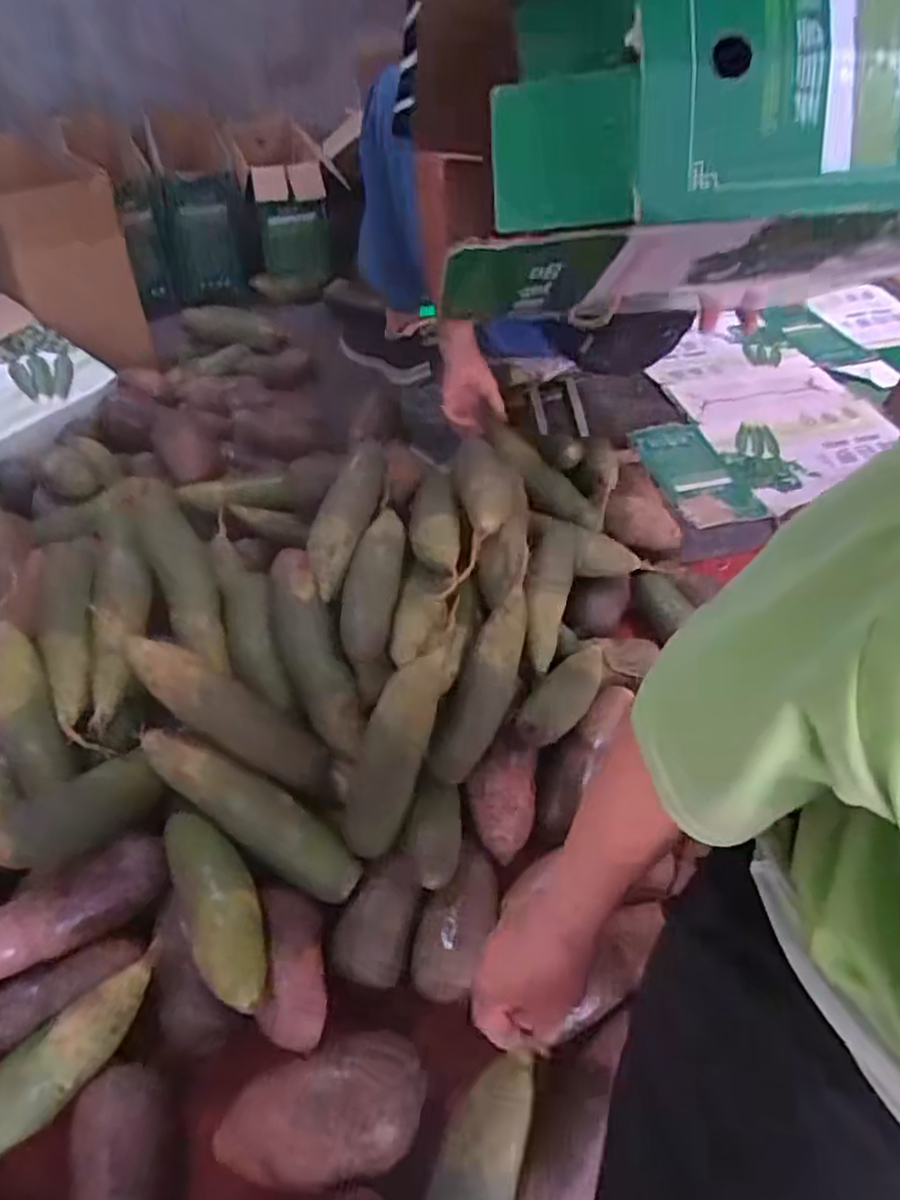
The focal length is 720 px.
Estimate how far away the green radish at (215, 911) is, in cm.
59.1
